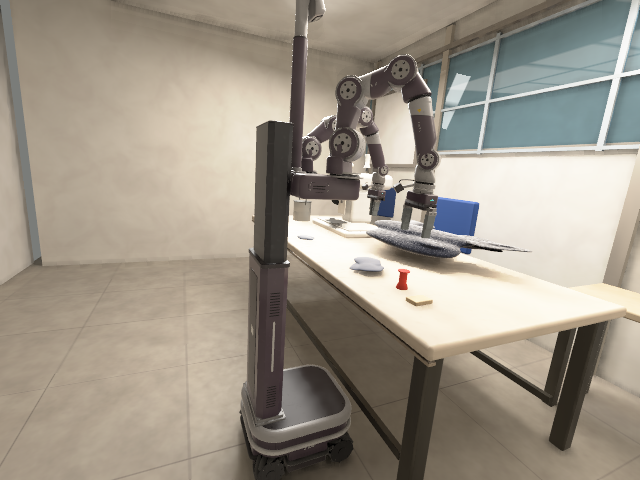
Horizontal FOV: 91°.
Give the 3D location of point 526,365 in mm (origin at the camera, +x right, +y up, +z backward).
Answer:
(1463, -889, -2225)

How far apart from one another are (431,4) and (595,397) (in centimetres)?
336.4

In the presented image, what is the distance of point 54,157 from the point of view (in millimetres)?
3347

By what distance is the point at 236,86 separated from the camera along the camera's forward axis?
388.9 centimetres

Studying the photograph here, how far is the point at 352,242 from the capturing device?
225.4 cm

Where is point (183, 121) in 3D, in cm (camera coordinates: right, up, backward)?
(-162.8, 141.4, -374.7)

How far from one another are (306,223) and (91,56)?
2.892 meters

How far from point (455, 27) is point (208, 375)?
3.833 metres

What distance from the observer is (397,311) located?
1.148 meters

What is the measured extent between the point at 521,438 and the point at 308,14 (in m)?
2.133

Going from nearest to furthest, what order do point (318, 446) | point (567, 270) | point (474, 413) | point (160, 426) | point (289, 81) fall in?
point (318, 446) → point (160, 426) → point (474, 413) → point (567, 270) → point (289, 81)

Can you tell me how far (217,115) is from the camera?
152.63 inches

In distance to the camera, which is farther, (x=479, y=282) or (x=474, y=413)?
(x=474, y=413)

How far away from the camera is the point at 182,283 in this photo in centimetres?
329.3

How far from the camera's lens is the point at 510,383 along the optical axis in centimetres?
201.0

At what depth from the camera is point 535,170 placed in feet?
8.201

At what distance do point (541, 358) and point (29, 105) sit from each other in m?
5.171

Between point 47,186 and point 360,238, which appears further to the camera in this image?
point 47,186

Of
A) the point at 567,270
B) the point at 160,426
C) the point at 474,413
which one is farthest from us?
the point at 567,270

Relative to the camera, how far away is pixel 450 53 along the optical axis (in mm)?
3232

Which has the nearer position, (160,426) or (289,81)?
(160,426)

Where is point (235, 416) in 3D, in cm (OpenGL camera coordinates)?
(-42.9, -89.5, -159.3)

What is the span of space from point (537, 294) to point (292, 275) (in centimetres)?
270.0
